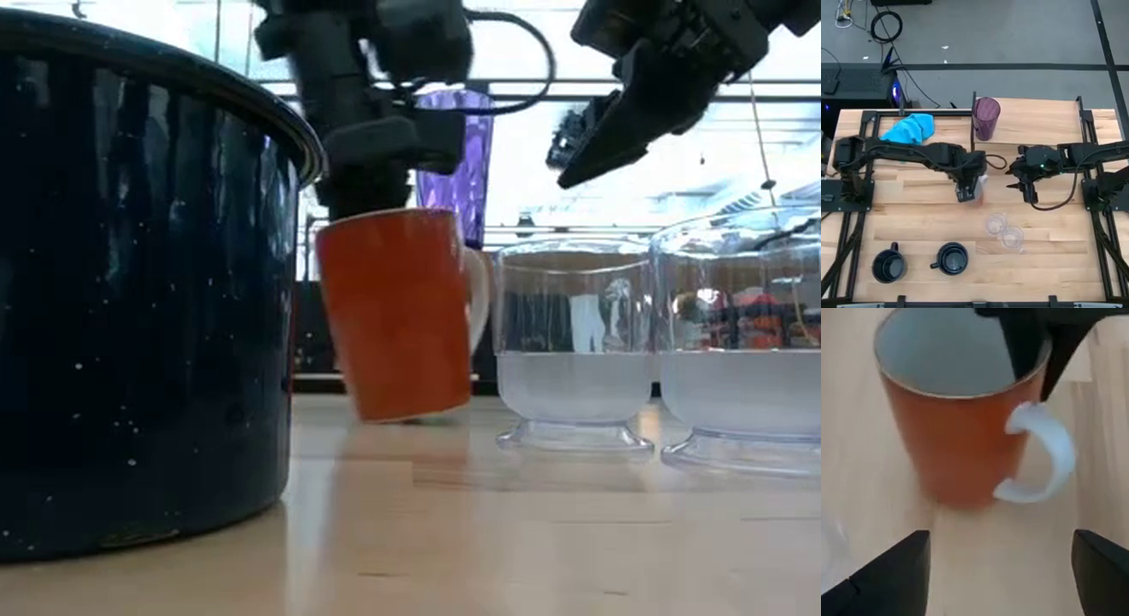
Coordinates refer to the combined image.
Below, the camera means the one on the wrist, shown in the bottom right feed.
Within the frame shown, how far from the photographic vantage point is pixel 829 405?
0.328 metres

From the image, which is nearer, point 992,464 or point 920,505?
point 992,464

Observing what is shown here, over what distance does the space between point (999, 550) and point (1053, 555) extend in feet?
0.129

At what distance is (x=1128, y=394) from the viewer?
0.354 metres

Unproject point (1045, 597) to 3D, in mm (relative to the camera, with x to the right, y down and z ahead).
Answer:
(50, 95, 265)

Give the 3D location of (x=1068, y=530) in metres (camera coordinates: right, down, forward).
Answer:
(0.070, 0.052, 0.289)

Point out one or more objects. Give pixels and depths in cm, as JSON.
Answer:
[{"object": "orange mug", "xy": [963, 424], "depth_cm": 18.9}]

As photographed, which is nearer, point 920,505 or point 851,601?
point 851,601

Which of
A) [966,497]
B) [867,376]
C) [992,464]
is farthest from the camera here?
[867,376]

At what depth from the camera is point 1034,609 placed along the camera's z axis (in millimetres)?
261

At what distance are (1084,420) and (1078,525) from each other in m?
0.097

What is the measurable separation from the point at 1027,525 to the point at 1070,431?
3.75 inches

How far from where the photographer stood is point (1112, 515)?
11.72 inches

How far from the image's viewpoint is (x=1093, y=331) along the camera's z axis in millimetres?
389

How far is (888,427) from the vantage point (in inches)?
12.65

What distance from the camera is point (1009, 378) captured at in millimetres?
215

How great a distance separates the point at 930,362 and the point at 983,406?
0.203 ft

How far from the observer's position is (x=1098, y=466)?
0.317 m
